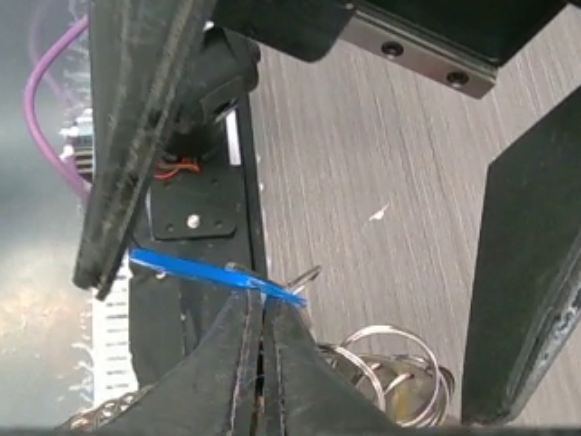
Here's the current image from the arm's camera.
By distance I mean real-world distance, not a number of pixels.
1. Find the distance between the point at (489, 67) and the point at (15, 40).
About 57.6 cm.
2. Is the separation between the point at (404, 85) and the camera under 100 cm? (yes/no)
Yes.
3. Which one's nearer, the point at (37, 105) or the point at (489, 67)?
Looks like the point at (489, 67).
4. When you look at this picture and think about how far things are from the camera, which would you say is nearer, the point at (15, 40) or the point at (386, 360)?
The point at (386, 360).
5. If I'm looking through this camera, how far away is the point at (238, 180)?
The camera is 60.8 cm from the point at (238, 180).
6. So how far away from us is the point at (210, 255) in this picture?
Roughly 57.9 cm.
